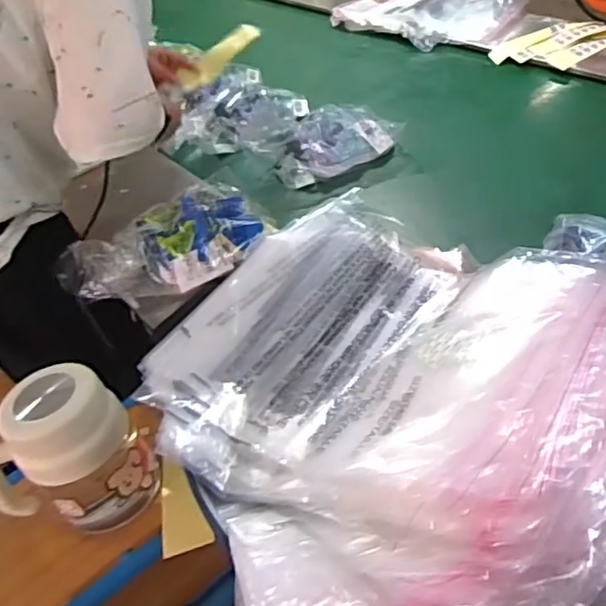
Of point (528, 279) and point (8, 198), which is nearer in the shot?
point (528, 279)

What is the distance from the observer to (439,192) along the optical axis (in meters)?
0.963

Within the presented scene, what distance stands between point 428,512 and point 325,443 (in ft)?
0.469

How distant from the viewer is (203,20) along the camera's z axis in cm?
183.3

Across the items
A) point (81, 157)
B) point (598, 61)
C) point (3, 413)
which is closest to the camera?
point (3, 413)

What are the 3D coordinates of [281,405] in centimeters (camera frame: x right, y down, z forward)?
(-1.1, 9.1, 57.1)

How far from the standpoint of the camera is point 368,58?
4.641ft

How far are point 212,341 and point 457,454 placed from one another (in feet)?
0.928

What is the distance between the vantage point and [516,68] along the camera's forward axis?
1185 mm

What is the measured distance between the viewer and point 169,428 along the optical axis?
54.9 centimetres

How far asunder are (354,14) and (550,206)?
3.162 feet

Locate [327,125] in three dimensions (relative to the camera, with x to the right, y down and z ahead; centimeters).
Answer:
(5.2, -33.2, 105.1)

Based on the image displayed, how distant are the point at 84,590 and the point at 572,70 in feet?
3.901

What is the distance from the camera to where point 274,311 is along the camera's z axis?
24.59 inches

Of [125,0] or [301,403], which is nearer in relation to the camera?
[301,403]

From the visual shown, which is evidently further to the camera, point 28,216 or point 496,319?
point 28,216

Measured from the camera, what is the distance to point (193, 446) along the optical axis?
546mm

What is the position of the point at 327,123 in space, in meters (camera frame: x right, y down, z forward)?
(0.052, -0.338, 1.055)

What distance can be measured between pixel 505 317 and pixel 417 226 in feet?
1.260

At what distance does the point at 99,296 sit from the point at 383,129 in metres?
0.547

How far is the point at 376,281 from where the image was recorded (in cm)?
63.8

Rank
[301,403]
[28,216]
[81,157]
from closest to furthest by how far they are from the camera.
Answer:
[301,403] < [81,157] < [28,216]

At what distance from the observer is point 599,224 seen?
73.7cm
